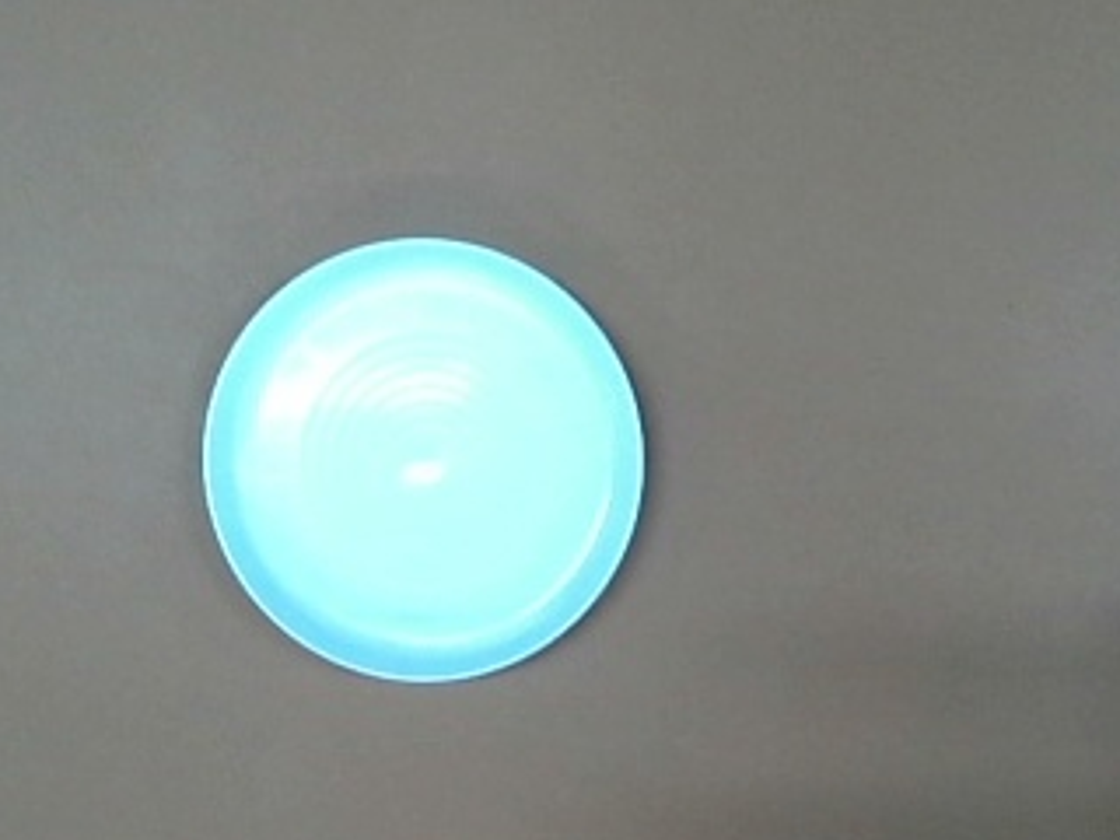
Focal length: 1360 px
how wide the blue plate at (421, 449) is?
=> 18.5 cm.
